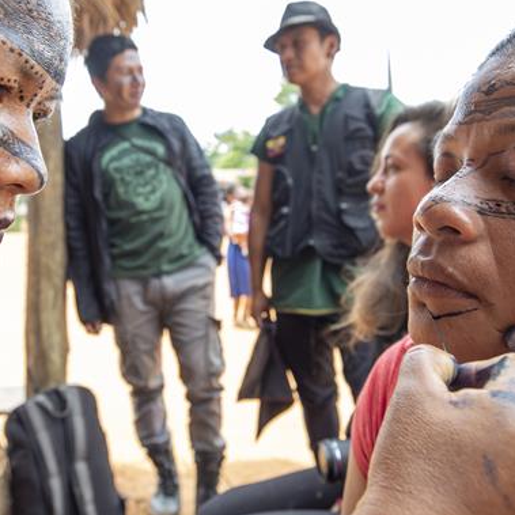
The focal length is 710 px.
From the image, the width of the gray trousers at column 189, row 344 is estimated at 1.1 ft.
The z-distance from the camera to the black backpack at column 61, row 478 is 6.6 ft.
